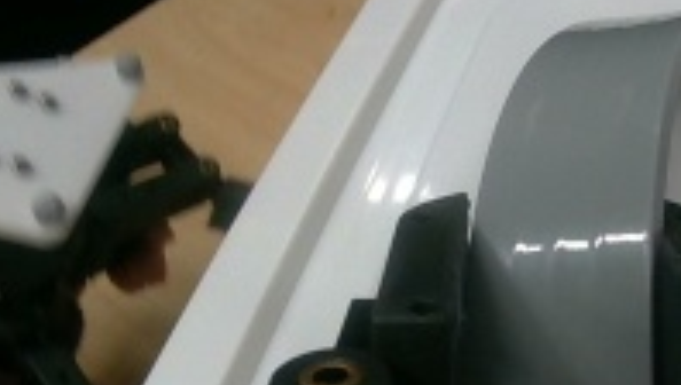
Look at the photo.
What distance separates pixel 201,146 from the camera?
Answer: Approximately 45.9 cm.
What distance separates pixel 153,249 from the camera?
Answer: Approximately 26.7 cm.
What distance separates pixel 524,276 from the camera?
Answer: Approximately 8.6 cm.
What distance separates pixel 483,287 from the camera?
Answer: Approximately 8.9 cm.
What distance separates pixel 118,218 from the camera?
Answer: Approximately 25.5 cm.
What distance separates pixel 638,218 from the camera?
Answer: Approximately 8.2 cm.
